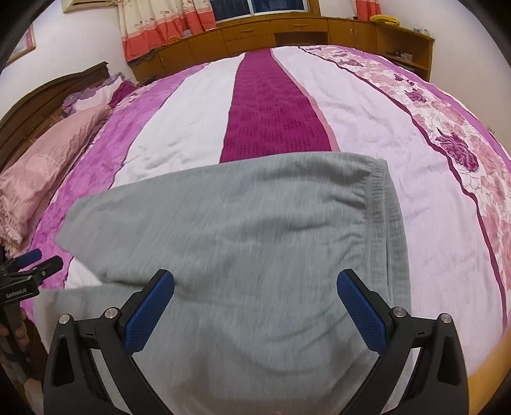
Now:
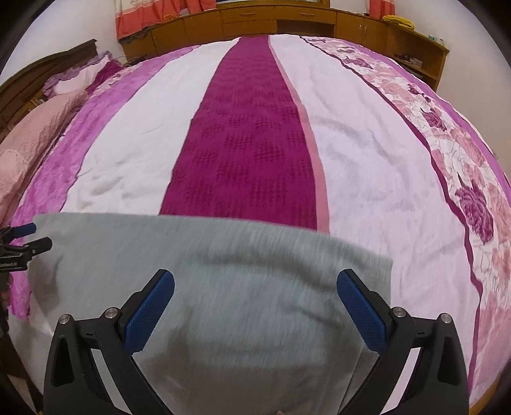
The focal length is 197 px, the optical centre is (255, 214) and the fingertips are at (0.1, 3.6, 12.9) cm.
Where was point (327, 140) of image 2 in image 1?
[332, 114]
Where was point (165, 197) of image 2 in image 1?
[222, 154]
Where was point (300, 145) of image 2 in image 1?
[314, 119]
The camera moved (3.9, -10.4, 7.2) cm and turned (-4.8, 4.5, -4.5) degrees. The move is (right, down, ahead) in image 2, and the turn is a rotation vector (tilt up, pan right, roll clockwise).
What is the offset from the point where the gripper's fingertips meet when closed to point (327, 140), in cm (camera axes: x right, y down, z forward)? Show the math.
In image 1: (332, 114)
Lens distortion: too large to triangulate
Estimated depth ≈ 23.2 cm
Right of the camera ≈ 9.5 cm
Down from the camera ≈ -9.7 cm
From the fingertips = (right, down, depth) − fingertips = (9.5, -9.7, 23.2) − (0.1, 3.6, 12.9) = (9.4, -13.3, 10.3) cm
Between the fingers? no
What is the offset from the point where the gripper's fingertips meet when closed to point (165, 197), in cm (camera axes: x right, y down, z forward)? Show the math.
In image 1: (222, 154)
Lens distortion: small
With the camera's turn undone = (222, 154) rotated by (4.8, -4.5, 4.5) degrees = (210, 131)
Shift in y = 131 − 197 = -66 px
Pixels from centre = 131 − 214 = -83 px
Depth = (focal length × move down − pixels from centre × move ahead) ÷ shift = (197 × (-10.4) − (-83) × 7.2) ÷ (-66) = (-2048.8 − (-597.6)) ÷ (-66) = -1451.2 ÷ (-66) = 22.0 cm
Right of the camera ≈ -10.8 cm
Down from the camera ≈ -2.1 cm
From the fingertips = (right, down, depth) − fingertips = (-10.8, -2.1, 22.0) − (0.1, 3.6, 12.9) = (-10.9, -5.7, 9.1) cm
Between the fingers? no
